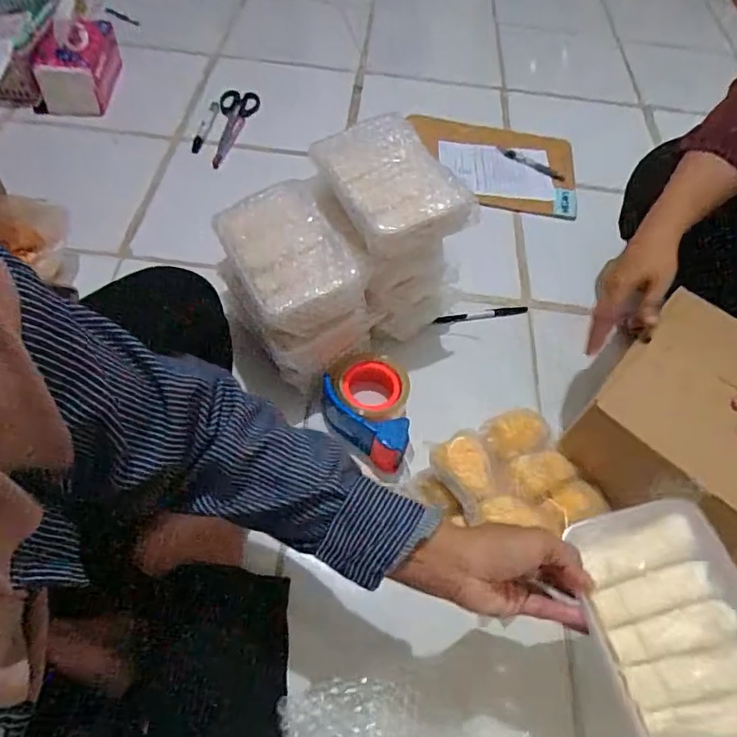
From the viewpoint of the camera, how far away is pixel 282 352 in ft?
1.99

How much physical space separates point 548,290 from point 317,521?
0.78 metres

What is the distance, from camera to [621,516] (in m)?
0.43

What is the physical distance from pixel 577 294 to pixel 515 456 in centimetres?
53.5

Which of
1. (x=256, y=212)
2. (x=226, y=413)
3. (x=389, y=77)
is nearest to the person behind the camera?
(x=226, y=413)

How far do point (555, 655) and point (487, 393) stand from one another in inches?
12.88

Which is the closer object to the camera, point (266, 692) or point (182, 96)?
point (266, 692)

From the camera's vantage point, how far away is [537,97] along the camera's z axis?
1.23m

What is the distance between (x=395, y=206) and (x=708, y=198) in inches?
13.37

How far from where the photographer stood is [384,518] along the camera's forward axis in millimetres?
392

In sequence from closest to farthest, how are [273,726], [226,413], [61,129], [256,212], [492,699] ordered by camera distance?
[226,413] < [273,726] < [492,699] < [256,212] < [61,129]

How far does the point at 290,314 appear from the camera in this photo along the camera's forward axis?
0.58 meters

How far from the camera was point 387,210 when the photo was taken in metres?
0.58

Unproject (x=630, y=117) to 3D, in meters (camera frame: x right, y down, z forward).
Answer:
(0.588, -0.565, 1.213)

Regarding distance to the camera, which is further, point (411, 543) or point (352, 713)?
point (352, 713)

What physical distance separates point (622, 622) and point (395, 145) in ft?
1.75

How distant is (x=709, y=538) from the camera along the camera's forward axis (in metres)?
0.41

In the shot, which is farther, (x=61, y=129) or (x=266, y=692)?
(x=61, y=129)

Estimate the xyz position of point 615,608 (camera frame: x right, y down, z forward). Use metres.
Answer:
(0.183, 0.178, 0.400)

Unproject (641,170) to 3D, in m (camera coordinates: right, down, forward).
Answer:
(0.362, -0.262, 0.716)

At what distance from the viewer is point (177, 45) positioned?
4.084ft

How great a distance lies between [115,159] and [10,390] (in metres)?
0.95

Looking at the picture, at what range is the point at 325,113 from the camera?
1214 mm
